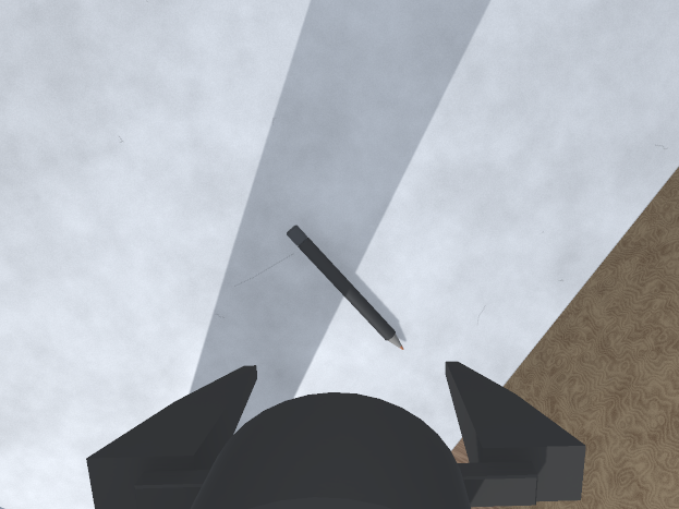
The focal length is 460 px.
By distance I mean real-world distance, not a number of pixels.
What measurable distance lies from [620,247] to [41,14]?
0.952 m

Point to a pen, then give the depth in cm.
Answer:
(343, 285), 33.3 cm

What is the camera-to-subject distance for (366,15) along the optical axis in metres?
0.291

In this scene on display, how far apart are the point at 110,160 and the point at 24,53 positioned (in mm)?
79

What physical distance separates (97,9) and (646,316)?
2.710ft

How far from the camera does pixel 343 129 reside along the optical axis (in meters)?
0.312

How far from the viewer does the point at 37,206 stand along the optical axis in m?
0.340

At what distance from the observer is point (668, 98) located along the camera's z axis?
0.292 meters

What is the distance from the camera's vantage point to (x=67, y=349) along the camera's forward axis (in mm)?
370

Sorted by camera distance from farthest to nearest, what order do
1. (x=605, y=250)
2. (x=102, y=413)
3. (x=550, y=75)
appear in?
1. (x=102, y=413)
2. (x=605, y=250)
3. (x=550, y=75)

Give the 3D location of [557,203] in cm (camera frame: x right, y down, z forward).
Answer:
(15.7, -3.7, 31.6)

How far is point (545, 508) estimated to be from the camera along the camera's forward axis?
71.2cm

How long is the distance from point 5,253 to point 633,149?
44.8cm

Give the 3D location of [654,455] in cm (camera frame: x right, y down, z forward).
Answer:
(43.0, 27.3, 58.6)

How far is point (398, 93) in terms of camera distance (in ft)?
0.993

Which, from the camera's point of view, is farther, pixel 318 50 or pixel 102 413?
pixel 102 413

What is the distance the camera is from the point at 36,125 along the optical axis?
32.4 centimetres
